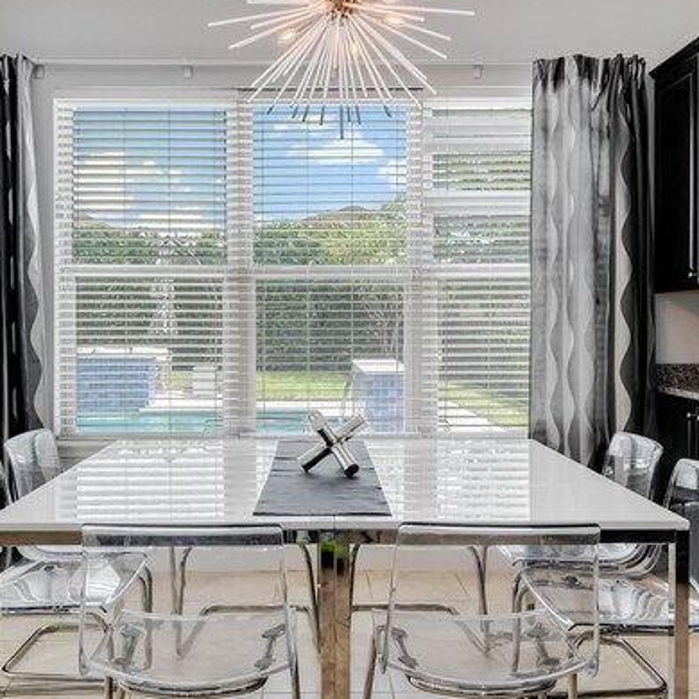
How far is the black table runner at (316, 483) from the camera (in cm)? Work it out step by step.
Edges: (253, 509), (390, 510)
True size ≈ 38.7 cm
Apparent size = sqrt((390 - 253)^2 + (510 - 509)^2) = 137 px
Focal length ≈ 830 px
Distance from the camera = focal length * true size / apparent size = 830 * 38.7 / 137 = 234.5 cm
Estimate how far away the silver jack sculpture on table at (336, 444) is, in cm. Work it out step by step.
Edges: (356, 414), (348, 477)
True size ≈ 20.4 cm
Apparent size = sqrt((356 - 348)^2 + (477 - 414)^2) = 64 px
Distance from the camera = focal length * true size / apparent size = 830 * 20.4 / 64 = 264.6 cm
